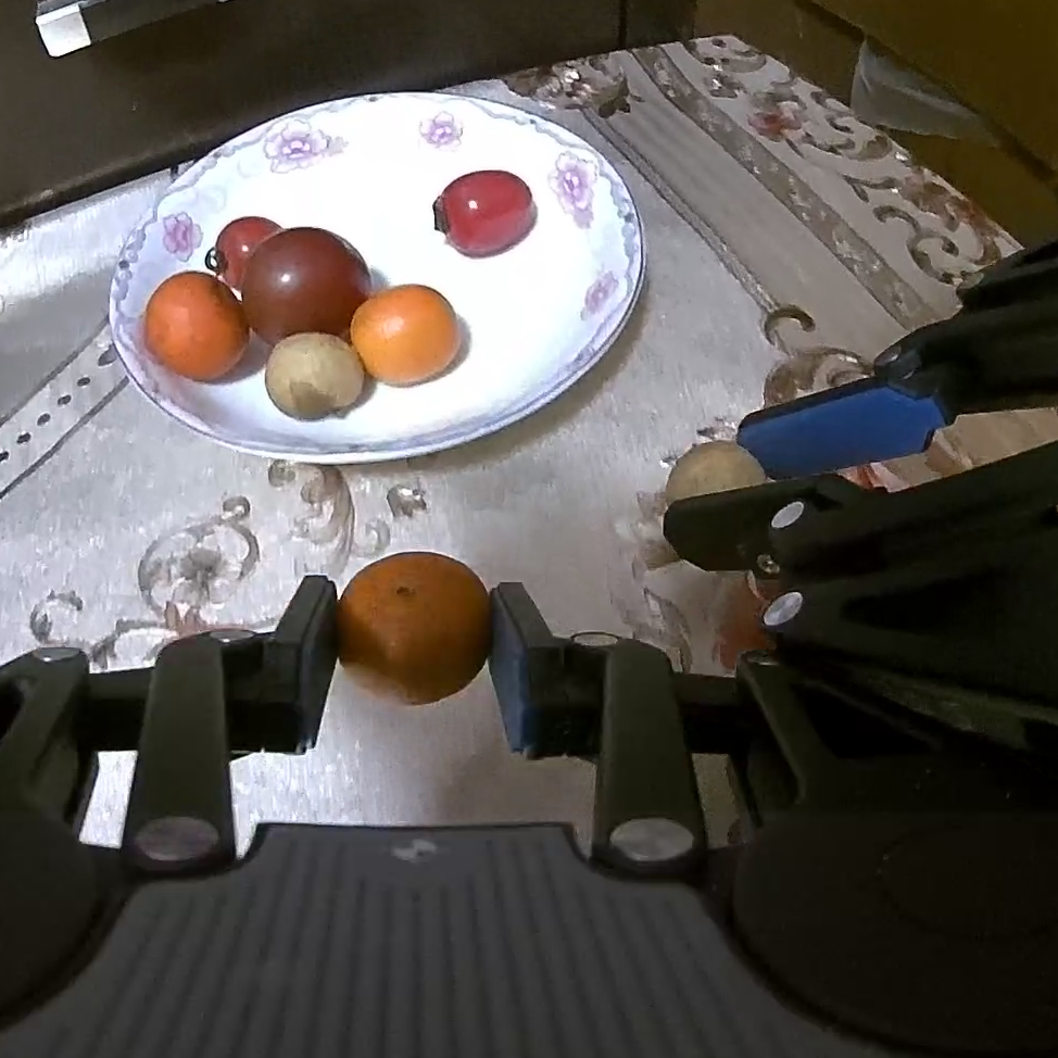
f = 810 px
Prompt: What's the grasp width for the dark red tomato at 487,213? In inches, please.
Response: 1.3 in.

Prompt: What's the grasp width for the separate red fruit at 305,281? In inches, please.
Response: 1.6 in.

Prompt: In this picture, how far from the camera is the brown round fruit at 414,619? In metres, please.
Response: 0.134 m.

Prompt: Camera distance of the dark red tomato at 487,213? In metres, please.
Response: 0.275 m.

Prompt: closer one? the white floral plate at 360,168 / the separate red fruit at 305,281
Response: The separate red fruit.

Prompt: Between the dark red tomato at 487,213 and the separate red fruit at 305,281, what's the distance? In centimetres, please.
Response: 7.3 cm.

